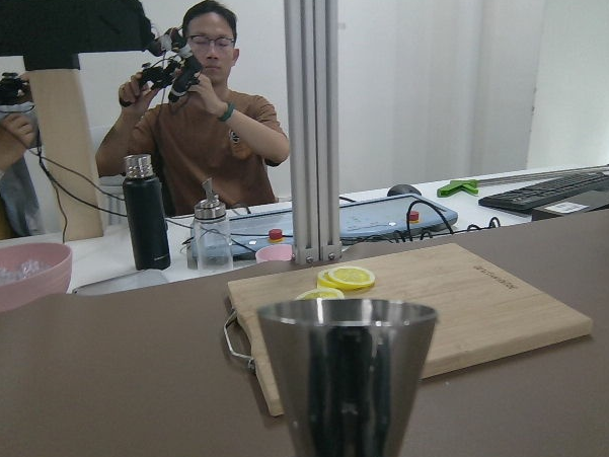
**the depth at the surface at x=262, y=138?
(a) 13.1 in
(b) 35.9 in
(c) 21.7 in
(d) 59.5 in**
d

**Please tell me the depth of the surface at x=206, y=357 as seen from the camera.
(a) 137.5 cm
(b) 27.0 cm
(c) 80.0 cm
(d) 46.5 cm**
d

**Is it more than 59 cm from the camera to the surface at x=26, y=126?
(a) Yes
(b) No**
a

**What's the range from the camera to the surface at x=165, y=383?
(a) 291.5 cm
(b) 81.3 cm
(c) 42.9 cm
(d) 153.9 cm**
c

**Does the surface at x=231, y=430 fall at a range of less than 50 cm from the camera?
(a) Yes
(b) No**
a

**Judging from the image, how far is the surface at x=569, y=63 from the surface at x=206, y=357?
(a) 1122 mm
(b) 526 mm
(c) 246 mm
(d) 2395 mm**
d

